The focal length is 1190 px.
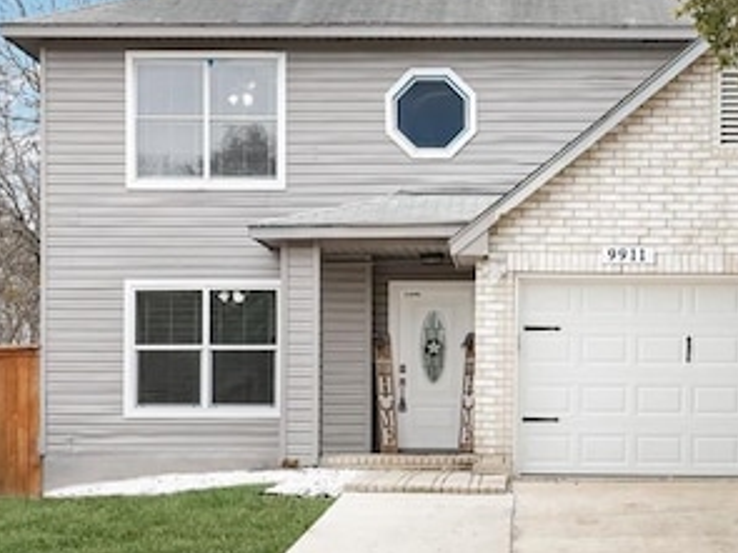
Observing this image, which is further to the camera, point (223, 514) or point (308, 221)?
point (308, 221)

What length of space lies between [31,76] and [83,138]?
37.0 ft

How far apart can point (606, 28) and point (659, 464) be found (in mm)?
5813

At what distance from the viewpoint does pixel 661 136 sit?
1271 centimetres

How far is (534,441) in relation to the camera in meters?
13.0

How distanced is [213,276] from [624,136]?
5.99m

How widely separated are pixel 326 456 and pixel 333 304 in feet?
6.75

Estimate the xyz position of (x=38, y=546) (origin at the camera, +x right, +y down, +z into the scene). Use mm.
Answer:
(-2777, 2294, 10374)

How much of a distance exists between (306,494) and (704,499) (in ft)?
13.4

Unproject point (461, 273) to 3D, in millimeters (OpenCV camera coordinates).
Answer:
(1226, -32, 15604)

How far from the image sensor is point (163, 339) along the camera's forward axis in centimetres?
1606

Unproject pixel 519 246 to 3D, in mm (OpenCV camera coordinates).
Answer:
(1648, -330, 12922)

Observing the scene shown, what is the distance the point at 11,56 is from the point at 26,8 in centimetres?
138

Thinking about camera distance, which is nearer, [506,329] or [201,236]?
[506,329]

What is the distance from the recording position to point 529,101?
15.6 metres

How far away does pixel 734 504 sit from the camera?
437 inches

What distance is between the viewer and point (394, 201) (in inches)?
604

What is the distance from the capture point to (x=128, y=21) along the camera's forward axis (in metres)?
16.0

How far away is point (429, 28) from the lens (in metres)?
15.4

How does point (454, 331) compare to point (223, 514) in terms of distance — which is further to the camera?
point (454, 331)

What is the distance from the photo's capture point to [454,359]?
1568cm
